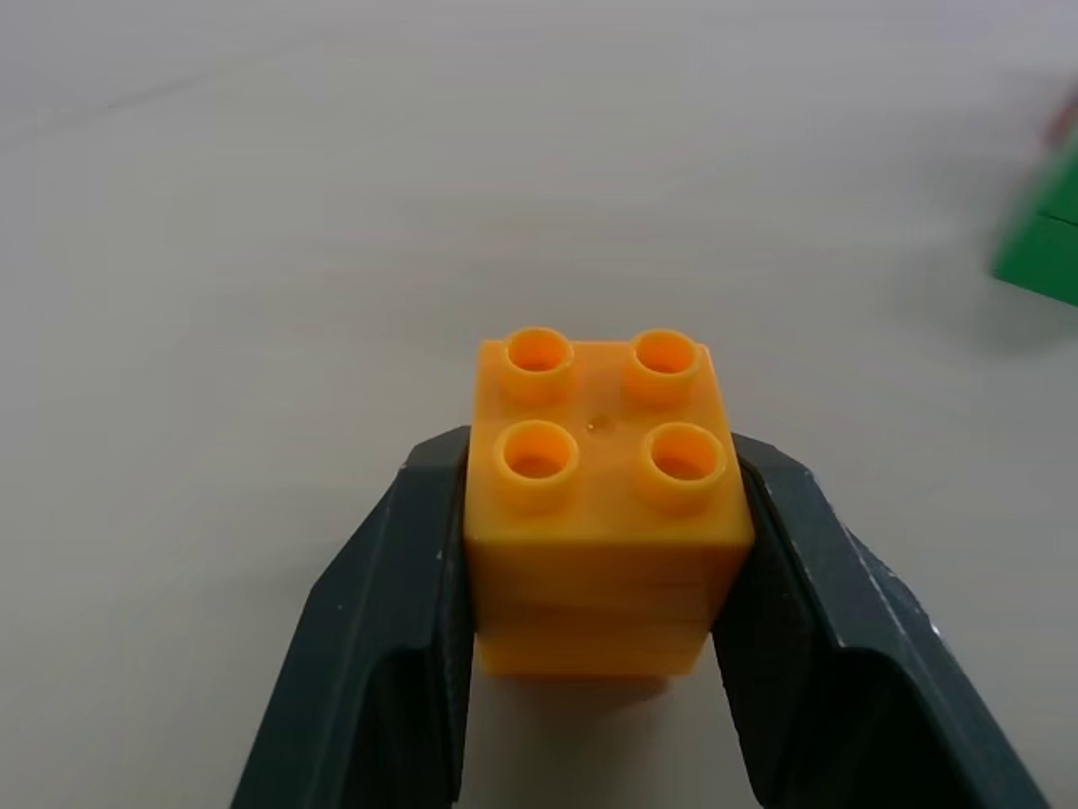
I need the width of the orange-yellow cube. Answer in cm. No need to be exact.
3 centimeters
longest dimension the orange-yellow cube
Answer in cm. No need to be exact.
5 centimeters
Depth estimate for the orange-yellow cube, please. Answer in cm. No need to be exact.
7 centimeters
